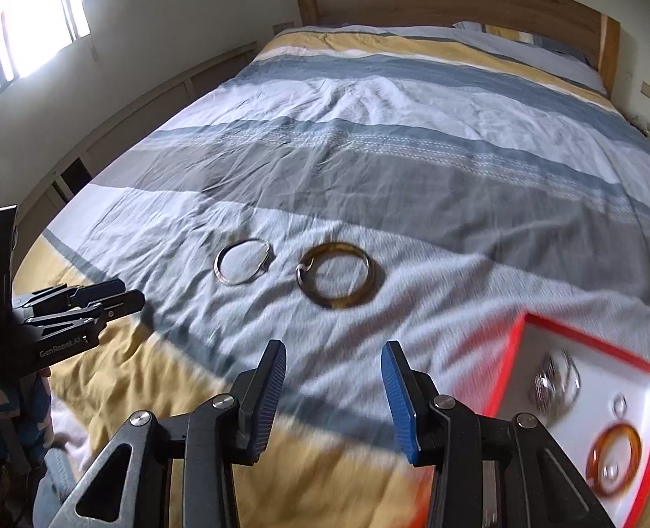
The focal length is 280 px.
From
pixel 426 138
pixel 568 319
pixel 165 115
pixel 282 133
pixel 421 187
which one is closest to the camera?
pixel 568 319

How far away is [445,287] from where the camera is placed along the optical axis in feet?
0.816

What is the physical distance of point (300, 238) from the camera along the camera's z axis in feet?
1.035

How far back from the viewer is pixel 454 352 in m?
0.211

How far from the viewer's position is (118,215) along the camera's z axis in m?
0.438

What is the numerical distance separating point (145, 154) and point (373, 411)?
78.2 centimetres

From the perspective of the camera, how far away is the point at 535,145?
0.374m

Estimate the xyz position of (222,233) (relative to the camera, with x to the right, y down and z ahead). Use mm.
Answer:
(-130, -40, 345)

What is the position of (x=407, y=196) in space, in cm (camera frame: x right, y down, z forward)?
(10.0, -8.3, 33.1)

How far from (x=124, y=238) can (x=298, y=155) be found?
0.319 m

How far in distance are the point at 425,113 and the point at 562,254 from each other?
38.4 centimetres

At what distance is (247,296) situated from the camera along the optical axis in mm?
279

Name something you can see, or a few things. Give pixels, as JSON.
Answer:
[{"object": "thicker brown mottled bangle", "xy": [336, 280]}, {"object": "window", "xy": [13, 29]}, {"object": "orange bangle", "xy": [615, 460]}, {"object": "thin silver bangle", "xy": [243, 263]}]

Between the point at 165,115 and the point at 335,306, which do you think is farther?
the point at 165,115

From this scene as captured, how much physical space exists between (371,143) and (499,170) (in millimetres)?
205

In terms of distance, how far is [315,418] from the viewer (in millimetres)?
196

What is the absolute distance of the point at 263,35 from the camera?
152.4cm

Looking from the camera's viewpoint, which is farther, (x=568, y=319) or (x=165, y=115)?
(x=165, y=115)
